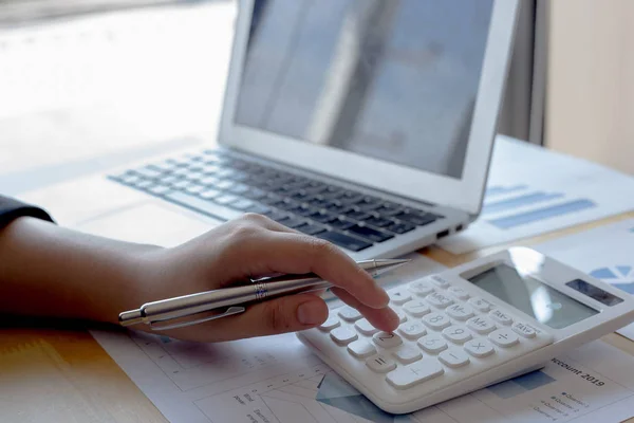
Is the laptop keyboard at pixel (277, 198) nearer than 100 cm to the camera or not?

Yep

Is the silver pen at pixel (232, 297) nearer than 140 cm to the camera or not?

Yep

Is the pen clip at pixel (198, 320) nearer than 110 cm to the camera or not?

Yep

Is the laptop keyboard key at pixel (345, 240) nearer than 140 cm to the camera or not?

Yep

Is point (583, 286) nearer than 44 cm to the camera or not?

Nope

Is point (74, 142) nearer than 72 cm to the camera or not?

Nope

